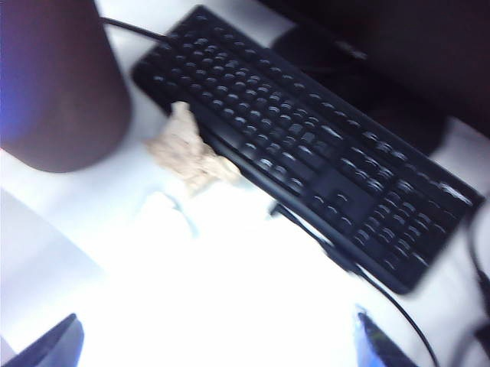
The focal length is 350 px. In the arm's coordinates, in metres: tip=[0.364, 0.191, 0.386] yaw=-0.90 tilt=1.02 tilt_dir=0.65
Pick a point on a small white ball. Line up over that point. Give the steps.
Small white ball: pixel (164, 213)
Where the gripper would land: (234, 348)
Offset right in the image ≈ -0.090 m
Offset up in the image ≈ 0.146 m
Image right, in the arm's axes = (cos(yaw), sin(yaw)) = (cos(-0.90), sin(-0.90)) = (0.622, -0.783)
Image up, in the arm's axes = (-sin(yaw), cos(yaw)) = (0.783, 0.622)
Move = offset right × image right + offset up × image up = -0.090 × (0.622, -0.783) + 0.146 × (0.783, 0.622) = (0.058, 0.161) m
New position = tip + move = (0.364, 0.191) + (0.058, 0.161) = (0.422, 0.352) m
Length of the move = √(0.058² + 0.161²) = 0.171 m
Already lined up (within 0.02 m)? 0.171 ≥ 0.02, so no
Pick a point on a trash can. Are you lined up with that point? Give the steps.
Trash can: pixel (62, 85)
Where the gripper would land: (234, 348)
Offset right in the image ≈ -0.156 m
Offset up in the image ≈ 0.203 m
Image right, in the arm's axes = (cos(yaw), sin(yaw)) = (cos(-0.90), sin(-0.90)) = (0.622, -0.783)
Image up, in the arm's axes = (-sin(yaw), cos(yaw)) = (0.783, 0.622)
Move = offset right × image right + offset up × image up = -0.156 × (0.622, -0.783) + 0.203 × (0.783, 0.622) = (0.062, 0.248) m
New position = tip + move = (0.364, 0.191) + (0.062, 0.248) = (0.426, 0.439) m
Length of the move = √(0.062² + 0.248²) = 0.256 m
Lined up (within 0.02 m)? 0.256 ≥ 0.02, so no
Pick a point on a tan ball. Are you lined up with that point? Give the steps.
Tan ball: pixel (185, 149)
Where the gripper would land: (234, 348)
Offset right in the image ≈ -0.070 m
Offset up in the image ≈ 0.228 m
Image right, in the arm's axes = (cos(yaw), sin(yaw)) = (cos(-0.90), sin(-0.90)) = (0.622, -0.783)
Image up, in the arm's axes = (-sin(yaw), cos(yaw)) = (0.783, 0.622)
Move = offset right × image right + offset up × image up = -0.070 × (0.622, -0.783) + 0.228 × (0.783, 0.622) = (0.135, 0.197) m
New position = tip + move = (0.364, 0.191) + (0.135, 0.197) = (0.499, 0.388) m
Length of the move = √(0.135² + 0.197²) = 0.239 m
Lined up (within 0.02 m)? 0.239 ≥ 0.02, so no
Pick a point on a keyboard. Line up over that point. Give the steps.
Keyboard: pixel (306, 146)
Where the gripper would land: (234, 348)
Offset right in the image ≈ 0.081 m
Offset up in the image ≈ 0.226 m
Image right, in the arm's axes = (cos(yaw), sin(yaw)) = (cos(-0.90), sin(-0.90)) = (0.622, -0.783)
Image up, in the arm's axes = (-sin(yaw), cos(yaw)) = (0.783, 0.622)
Move = offset right × image right + offset up × image up = 0.081 × (0.622, -0.783) + 0.226 × (0.783, 0.622) = (0.227, 0.077) m
New position = tip + move = (0.364, 0.191) + (0.227, 0.077) = (0.591, 0.268) m
Length of the move = √(0.227² + 0.077²) = 0.240 m
Already lined up (within 0.02 m)? 0.240 ≥ 0.02, so no
